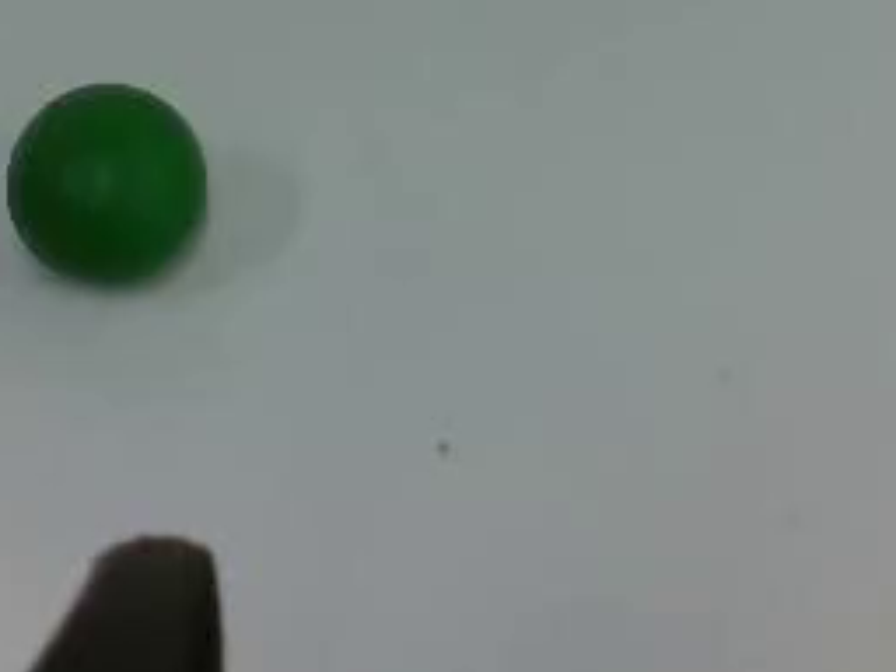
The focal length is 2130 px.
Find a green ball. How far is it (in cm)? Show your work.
Position in the image: (103, 173)
Opposite edges: (8, 183), (204, 183)
Span in pixels = 204 - 8 = 196 px
Real span ≈ 4.3 cm
Depth = focal length * real span / span in pixels = 2130 * 4.3 / 196 = 46.7 cm
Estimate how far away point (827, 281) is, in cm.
48.0
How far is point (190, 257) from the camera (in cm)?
48.7
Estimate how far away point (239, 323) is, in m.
0.475
